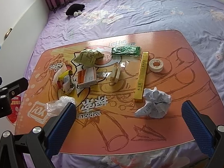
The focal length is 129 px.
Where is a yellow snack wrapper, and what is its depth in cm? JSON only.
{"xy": [65, 82], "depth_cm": 30.5}
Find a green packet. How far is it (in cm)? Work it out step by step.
Pixel: (126, 50)
Endpoints: (111, 50), (140, 51)
Size in the image = sqrt((140 - 111)^2 + (51 - 50)^2) = 29 px
Physical size: about 9.0 cm
Depth = focal length * physical size / size in the image = 129 * 9.0 / 29 = 40.0 cm
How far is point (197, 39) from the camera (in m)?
0.785
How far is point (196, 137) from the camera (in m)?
0.079
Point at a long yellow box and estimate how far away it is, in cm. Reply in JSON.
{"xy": [142, 75], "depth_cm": 31.5}
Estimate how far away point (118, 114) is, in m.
0.264
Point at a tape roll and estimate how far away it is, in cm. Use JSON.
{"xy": [156, 65], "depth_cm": 34.6}
